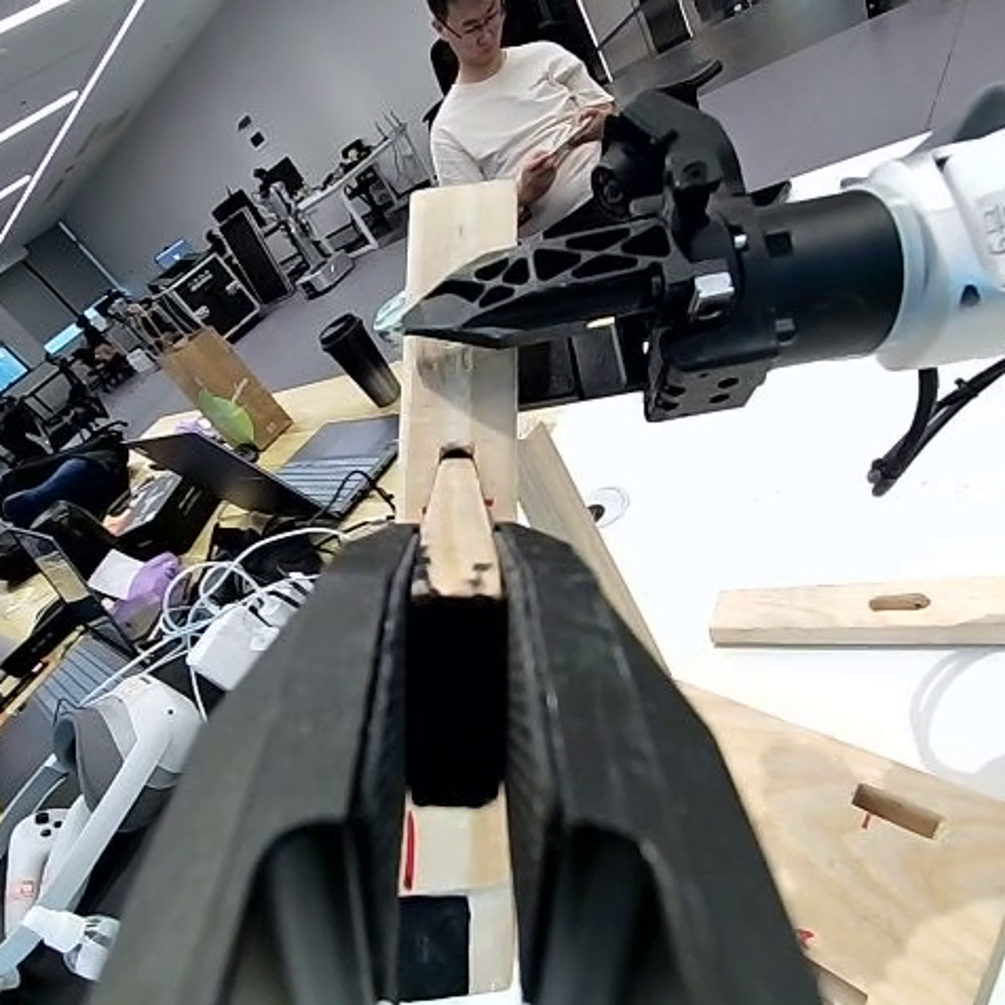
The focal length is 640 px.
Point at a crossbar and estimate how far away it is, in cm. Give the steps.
Location: (459, 531)
Edges: (421, 533), (492, 523)
Size in the image = √((492 - 421)² + (533 - 523)²) = 72 px
Real size ≈ 1.1 cm
Distance from the camera = focal length · real size / size in the image = 640 · 1.1 / 72 = 9.8 cm
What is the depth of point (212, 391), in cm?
134.5
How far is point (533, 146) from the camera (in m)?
1.71
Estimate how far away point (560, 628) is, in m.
0.07
